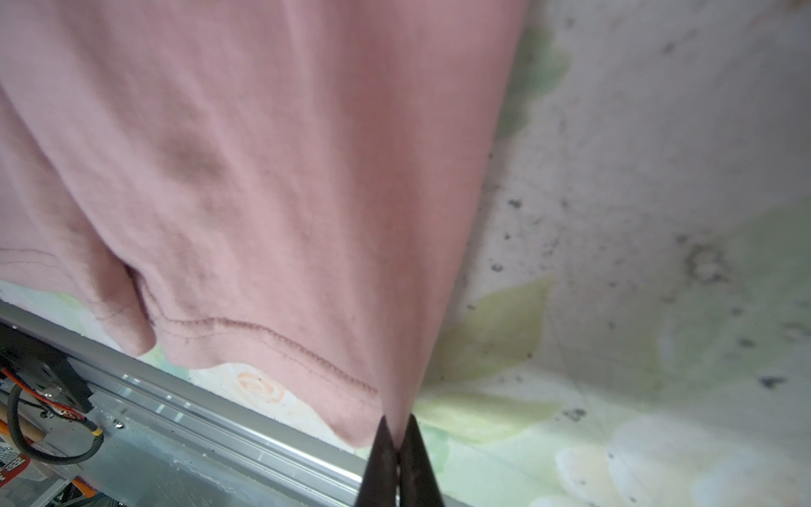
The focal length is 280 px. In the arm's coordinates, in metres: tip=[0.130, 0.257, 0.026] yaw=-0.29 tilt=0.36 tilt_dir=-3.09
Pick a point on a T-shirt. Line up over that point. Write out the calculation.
T-shirt: pixel (263, 153)
Where the gripper would land: (406, 394)
Offset right in the image ~ -0.035 m
Offset up in the image ~ 0.078 m
Image right, in the arm's axes = (cos(yaw), sin(yaw)) = (cos(-0.29), sin(-0.29)) = (0.958, -0.286)
Image up, in the arm's axes = (-sin(yaw), cos(yaw)) = (0.286, 0.958)
Move = offset right * image right + offset up * image up = -0.035 * (0.958, -0.286) + 0.078 * (0.286, 0.958) = (-0.011, 0.085) m
Goal = tip + move = (0.130, 0.257) + (-0.011, 0.085) = (0.119, 0.342) m
Length of the move = sqrt((-0.011)**2 + 0.085**2) = 0.086 m
Lined up already (within 0.02 m)? 0.086 >= 0.02, so no
